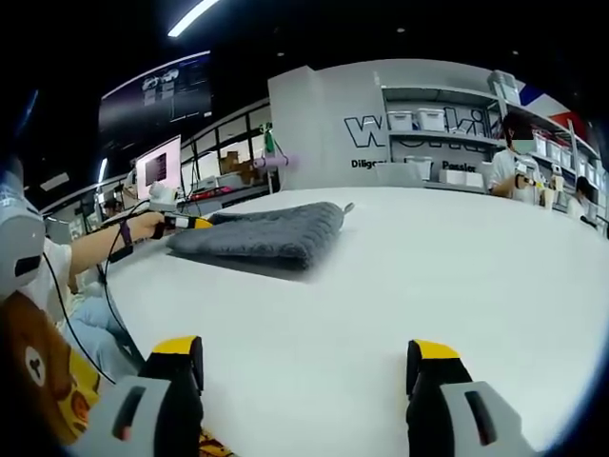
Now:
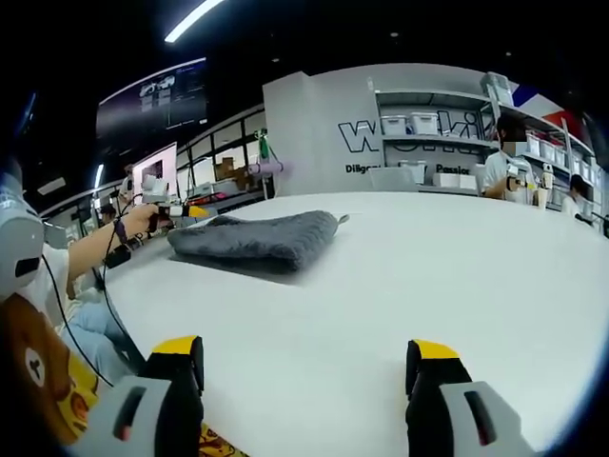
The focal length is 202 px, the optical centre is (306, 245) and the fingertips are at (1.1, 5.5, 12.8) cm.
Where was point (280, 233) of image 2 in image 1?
[285, 228]
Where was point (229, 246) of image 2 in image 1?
[234, 242]
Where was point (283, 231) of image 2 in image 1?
[288, 226]
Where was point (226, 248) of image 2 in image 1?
[231, 244]
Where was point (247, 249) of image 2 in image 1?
[252, 245]
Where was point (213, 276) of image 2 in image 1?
[216, 273]
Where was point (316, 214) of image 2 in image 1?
[322, 207]
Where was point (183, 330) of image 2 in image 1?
[184, 328]
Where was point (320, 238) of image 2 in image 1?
[329, 233]
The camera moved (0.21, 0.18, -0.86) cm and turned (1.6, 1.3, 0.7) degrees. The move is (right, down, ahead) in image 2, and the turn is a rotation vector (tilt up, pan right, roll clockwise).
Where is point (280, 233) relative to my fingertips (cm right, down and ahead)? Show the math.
In image 1: (285, 228)
Lens distortion: small
Without the rotation = (285, 228) rotated by (-1.6, -1.3, -0.7) degrees = (280, 234)
Parallax in y = 234 − 233 = 1 px, too small to triangulate
Depth ≈ 29.9 cm
Right of the camera = (x − centre x) × depth ÷ focal length = (280 − 306) × 29.9 ÷ 202 = -3.8 cm
Down from the camera = (y − centre y) × depth ÷ focal length = (233 − 245) × 29.9 ÷ 202 = -1.8 cm
Offset = (right, down, depth) − fingertips = (-3.8, -1.8, 29.9) − (1.1, 5.5, 12.8) = (-4.9, -7.3, 17.1) cm
Would the fingertips close on that exact spot? no
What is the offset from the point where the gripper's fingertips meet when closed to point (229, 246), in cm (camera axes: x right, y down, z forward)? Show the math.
In image 1: (234, 242)
Lens distortion: small
Without the rotation = (234, 242) rotated by (-1.6, -1.3, -0.7) degrees = (229, 249)
Parallax in y = 249 − 246 = 3 px, too small to triangulate
Depth ≈ 30.3 cm
Right of the camera ≈ -12.1 cm
Down from the camera ≈ 0.1 cm
Offset = (right, down, depth) − fingertips = (-12.1, 0.1, 30.3) − (1.1, 5.5, 12.8) = (-13.2, -5.4, 17.5) cm
Would the fingertips close on that exact spot? no
